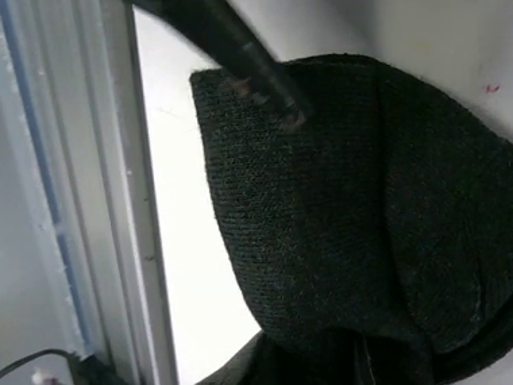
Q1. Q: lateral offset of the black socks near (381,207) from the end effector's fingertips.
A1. right by 0.015 m

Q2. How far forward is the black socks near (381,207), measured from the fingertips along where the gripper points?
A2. 0.005 m

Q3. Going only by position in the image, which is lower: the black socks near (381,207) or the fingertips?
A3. the fingertips

